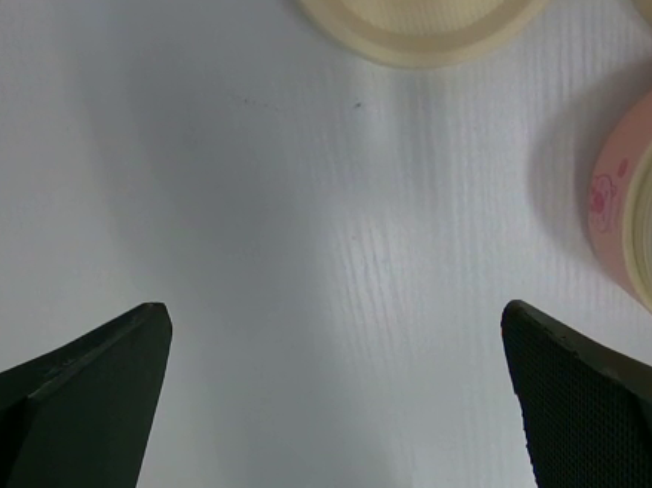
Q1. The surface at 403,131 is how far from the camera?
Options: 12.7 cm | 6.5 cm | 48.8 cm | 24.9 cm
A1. 24.9 cm

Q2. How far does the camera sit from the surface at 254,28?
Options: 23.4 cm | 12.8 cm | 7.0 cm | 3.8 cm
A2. 23.4 cm

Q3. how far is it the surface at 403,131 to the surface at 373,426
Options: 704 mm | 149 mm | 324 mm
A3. 149 mm

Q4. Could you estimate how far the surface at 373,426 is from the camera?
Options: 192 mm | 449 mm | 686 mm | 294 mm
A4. 294 mm

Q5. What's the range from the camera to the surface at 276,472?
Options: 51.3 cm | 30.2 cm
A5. 30.2 cm

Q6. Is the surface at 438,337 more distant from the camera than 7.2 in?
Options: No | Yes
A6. Yes

